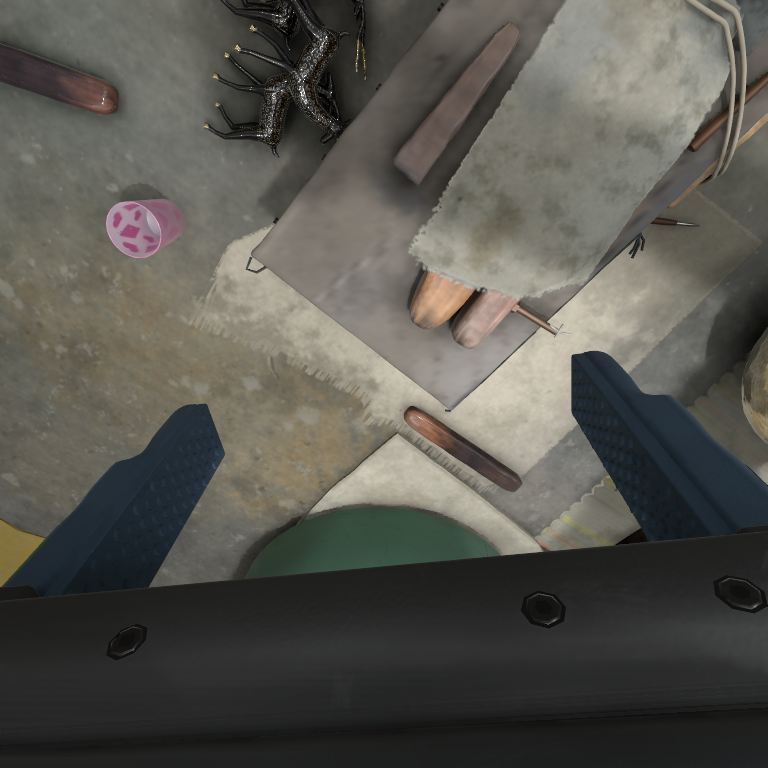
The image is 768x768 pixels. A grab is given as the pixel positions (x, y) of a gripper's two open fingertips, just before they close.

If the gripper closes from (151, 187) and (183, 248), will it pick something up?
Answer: Yes

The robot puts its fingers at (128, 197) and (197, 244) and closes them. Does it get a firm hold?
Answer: No

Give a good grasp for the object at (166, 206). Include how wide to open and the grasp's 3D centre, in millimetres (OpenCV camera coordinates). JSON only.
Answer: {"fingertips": [[142, 183], [183, 257]], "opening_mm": 89, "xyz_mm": [-260, -192, 578]}

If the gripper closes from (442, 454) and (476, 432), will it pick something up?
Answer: Yes

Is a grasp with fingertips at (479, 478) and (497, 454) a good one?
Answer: No

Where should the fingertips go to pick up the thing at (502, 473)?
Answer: [[447, 460], [477, 431]]

